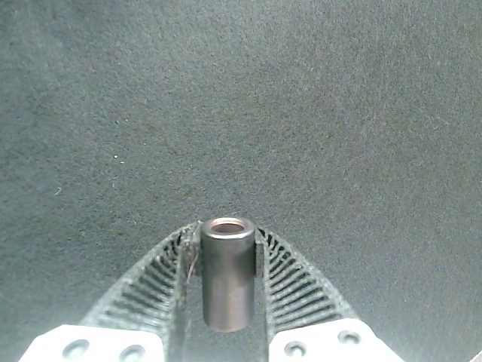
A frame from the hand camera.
lens-to-sleeve at <227, 286> distance (inches): 5
